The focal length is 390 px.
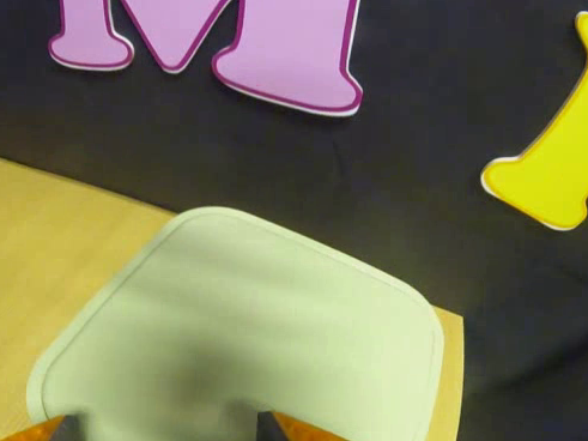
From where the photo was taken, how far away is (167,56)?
350 millimetres

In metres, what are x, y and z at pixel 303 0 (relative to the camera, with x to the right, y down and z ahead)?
(0.027, -0.211, 0.283)

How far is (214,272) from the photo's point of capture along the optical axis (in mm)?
209

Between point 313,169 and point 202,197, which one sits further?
point 202,197

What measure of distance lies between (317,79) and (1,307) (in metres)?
0.510

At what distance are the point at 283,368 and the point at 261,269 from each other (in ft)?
0.220

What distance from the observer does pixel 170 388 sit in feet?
0.498

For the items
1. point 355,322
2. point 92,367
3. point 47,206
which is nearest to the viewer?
point 92,367

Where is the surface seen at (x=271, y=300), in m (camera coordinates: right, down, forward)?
(-0.011, 0.048, 0.204)

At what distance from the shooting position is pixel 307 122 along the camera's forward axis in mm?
387

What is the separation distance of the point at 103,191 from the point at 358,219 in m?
0.461

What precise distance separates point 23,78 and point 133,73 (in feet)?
0.609

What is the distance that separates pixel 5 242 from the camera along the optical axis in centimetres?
49.4

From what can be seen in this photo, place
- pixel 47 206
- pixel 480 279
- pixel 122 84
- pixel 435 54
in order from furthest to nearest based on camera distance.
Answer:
pixel 47 206, pixel 480 279, pixel 122 84, pixel 435 54

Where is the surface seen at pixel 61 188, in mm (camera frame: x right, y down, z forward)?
(-426, -78, 632)

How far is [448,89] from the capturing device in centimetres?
31.6

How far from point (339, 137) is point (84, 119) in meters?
0.338

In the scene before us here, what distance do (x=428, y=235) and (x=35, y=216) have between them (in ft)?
2.018

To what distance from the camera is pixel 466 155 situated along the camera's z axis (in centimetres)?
36.3

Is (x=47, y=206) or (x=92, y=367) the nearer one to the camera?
(x=92, y=367)

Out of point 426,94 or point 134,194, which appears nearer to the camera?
point 426,94

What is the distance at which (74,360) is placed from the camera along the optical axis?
148mm

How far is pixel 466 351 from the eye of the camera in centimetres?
64.1
